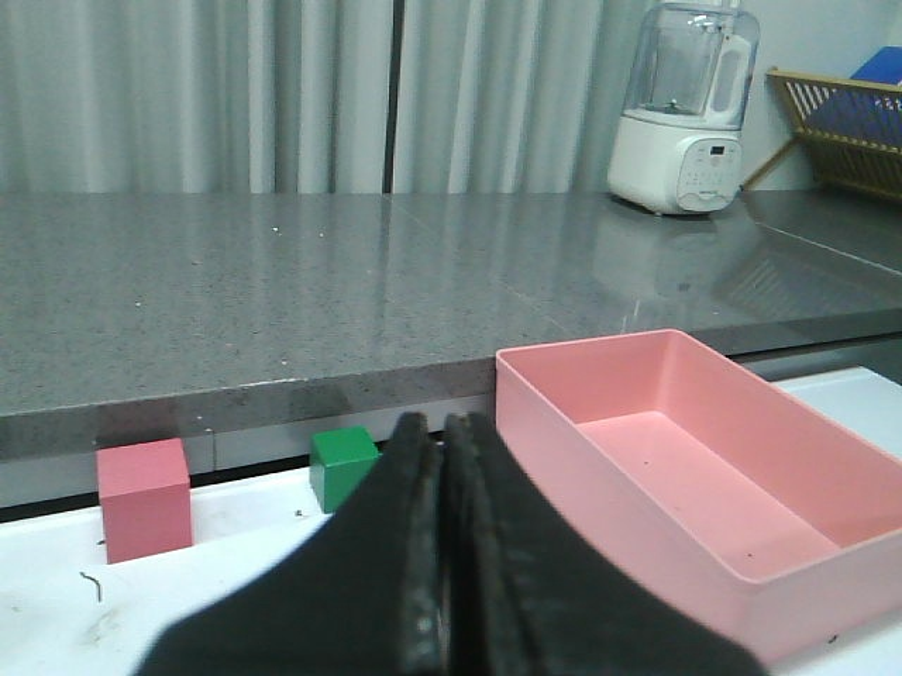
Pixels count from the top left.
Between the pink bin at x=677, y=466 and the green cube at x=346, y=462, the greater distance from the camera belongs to the pink bin.
